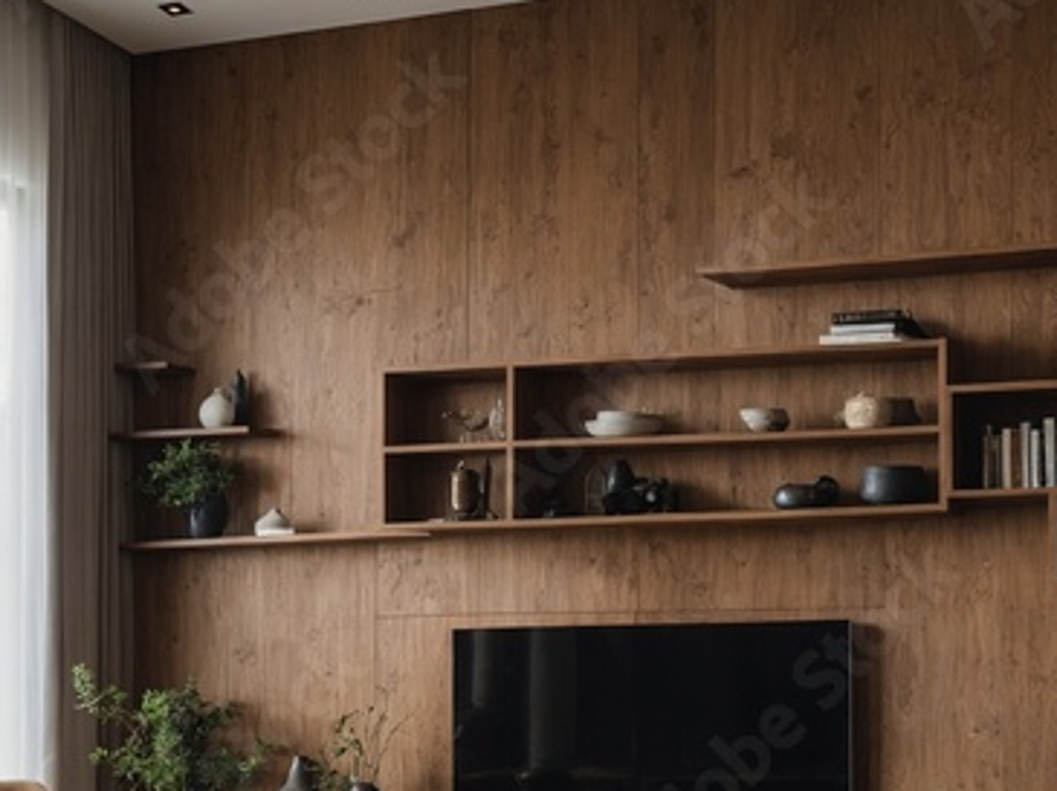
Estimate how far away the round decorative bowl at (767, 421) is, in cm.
553.1
